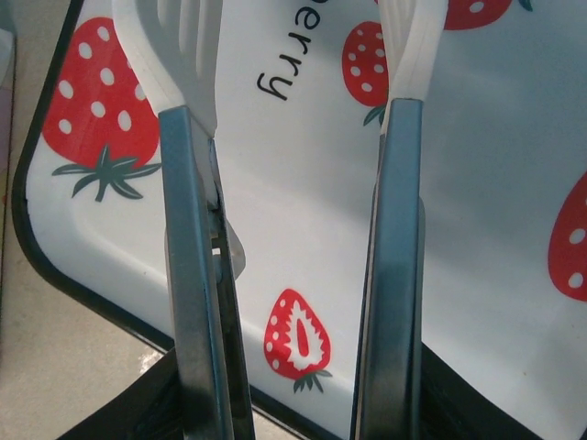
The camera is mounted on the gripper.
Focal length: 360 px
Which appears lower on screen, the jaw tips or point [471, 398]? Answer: point [471, 398]
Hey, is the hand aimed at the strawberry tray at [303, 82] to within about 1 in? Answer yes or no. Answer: no
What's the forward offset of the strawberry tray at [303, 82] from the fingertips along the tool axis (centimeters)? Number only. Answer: 9.4
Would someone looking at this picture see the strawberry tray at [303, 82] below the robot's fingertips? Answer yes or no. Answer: no
